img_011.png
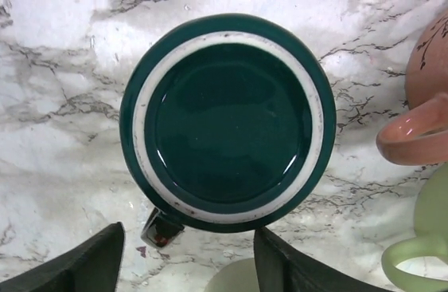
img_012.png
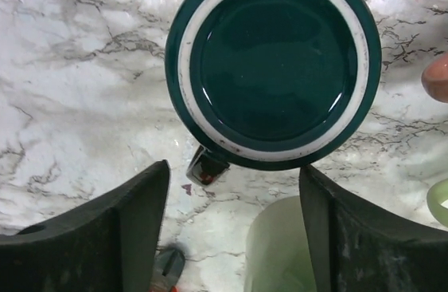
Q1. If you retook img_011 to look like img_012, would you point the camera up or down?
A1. Down

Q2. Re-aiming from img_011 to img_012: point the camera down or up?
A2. Down

